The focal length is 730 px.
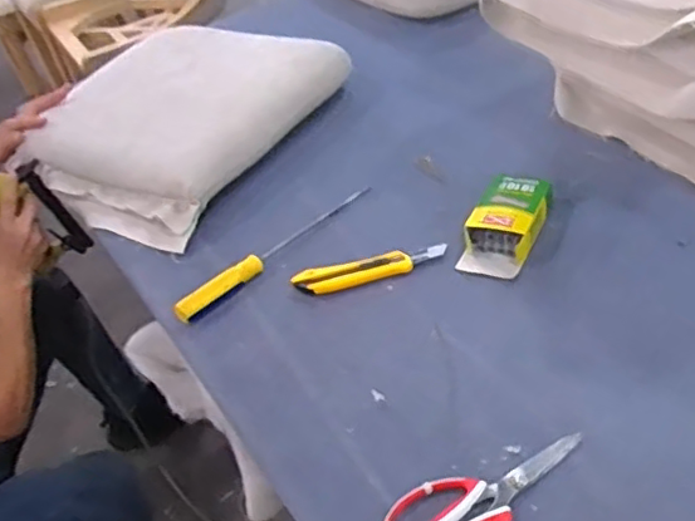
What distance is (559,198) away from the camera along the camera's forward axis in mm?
933

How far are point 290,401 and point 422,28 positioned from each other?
0.84 meters

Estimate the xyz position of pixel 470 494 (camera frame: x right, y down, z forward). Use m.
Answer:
(0.110, 0.207, 0.625)

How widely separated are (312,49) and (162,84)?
25.8cm

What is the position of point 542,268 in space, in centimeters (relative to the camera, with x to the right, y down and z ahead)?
(23.2, 0.9, 84.4)

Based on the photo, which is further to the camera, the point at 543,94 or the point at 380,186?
the point at 543,94

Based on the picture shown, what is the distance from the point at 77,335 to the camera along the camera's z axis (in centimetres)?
152.4

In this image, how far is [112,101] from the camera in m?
1.22

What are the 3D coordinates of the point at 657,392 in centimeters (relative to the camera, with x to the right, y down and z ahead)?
(29.8, 12.6, 66.5)

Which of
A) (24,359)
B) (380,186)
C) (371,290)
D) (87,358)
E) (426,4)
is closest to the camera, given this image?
(371,290)

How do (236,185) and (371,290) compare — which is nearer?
(371,290)

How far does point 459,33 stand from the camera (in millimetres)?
1320

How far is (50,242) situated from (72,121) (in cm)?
20.6

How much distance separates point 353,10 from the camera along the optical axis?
1441 mm

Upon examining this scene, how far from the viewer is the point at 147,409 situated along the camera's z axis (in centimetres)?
186.2

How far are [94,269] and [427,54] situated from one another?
730 mm

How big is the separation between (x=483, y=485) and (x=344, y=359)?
228mm

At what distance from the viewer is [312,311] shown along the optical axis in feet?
2.85

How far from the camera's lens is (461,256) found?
0.87 m

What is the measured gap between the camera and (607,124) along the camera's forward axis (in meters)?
1.00

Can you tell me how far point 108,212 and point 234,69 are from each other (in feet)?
1.08

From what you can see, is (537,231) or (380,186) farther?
(380,186)

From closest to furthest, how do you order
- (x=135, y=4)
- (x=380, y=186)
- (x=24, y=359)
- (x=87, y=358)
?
(x=380, y=186) → (x=24, y=359) → (x=87, y=358) → (x=135, y=4)
